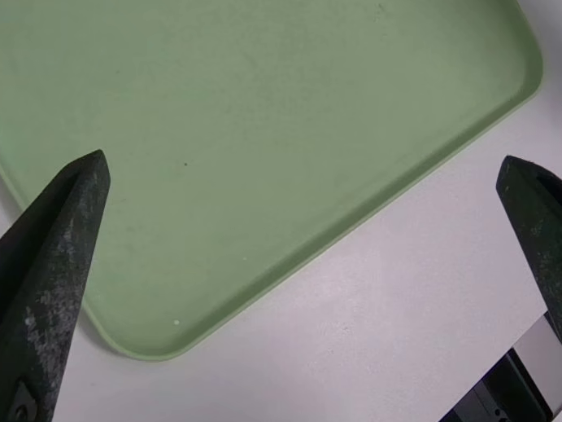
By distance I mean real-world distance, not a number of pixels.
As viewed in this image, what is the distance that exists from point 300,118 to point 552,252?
24.6cm

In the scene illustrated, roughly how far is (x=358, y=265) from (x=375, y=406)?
0.289ft

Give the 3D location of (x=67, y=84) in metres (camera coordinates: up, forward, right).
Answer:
(0.070, 0.283, -0.118)

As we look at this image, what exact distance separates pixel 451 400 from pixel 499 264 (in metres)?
0.102

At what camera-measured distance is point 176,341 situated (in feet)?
0.957

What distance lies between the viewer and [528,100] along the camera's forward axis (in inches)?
15.85

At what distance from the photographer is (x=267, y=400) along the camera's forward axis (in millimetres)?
310

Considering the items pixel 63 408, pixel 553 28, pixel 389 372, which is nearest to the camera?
pixel 63 408

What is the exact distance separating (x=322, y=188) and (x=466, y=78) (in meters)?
0.152

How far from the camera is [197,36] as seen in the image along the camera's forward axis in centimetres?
31.6

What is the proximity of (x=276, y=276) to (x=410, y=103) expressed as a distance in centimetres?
15.9

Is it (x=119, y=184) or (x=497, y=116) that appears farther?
(x=497, y=116)

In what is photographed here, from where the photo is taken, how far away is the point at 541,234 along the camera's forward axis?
0.108 meters

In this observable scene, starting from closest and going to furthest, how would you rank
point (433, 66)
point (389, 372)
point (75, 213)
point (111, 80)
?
point (75, 213), point (111, 80), point (389, 372), point (433, 66)

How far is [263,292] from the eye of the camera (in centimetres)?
30.6

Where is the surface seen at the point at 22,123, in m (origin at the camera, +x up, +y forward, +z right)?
(0.047, 0.272, -0.138)

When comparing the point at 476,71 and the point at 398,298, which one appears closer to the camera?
the point at 398,298

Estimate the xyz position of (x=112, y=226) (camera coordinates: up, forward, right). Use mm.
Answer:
(-9, 285, -92)

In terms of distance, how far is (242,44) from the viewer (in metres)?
0.327

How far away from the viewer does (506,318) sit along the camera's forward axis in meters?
0.384

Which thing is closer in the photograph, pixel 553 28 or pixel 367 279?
pixel 367 279

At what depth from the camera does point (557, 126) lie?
1.399ft

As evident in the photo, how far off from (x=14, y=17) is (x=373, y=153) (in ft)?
0.763
